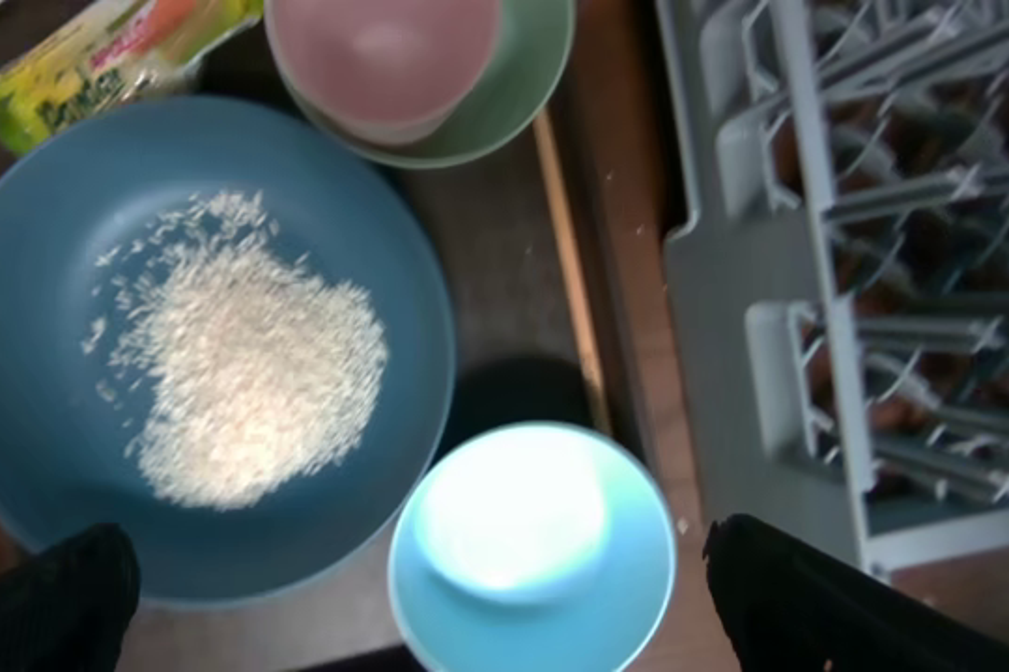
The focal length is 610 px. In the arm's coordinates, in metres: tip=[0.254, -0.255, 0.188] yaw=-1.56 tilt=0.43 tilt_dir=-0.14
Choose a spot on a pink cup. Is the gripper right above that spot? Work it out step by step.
Pink cup: pixel (382, 58)
Where the gripper would land: (388, 396)
Offset right in the image ≈ -0.004 m
Offset up in the image ≈ 0.124 m
Image right, in the arm's axes = (cos(yaw), sin(yaw)) = (cos(-1.56), sin(-1.56)) = (0.011, -1.000)
Image up, in the arm's axes = (-sin(yaw), cos(yaw)) = (1.000, 0.011)
Move = offset right × image right + offset up × image up = -0.004 × (0.011, -1.000) + 0.124 × (1.000, 0.011) = (0.124, 0.005) m
New position = tip + move = (0.254, -0.255) + (0.124, 0.005) = (0.378, -0.250) m
Distance to move = √(0.124² + 0.005²) = 0.124 m
Lined up (within 0.02 m)? 0.124 ≥ 0.02, so no
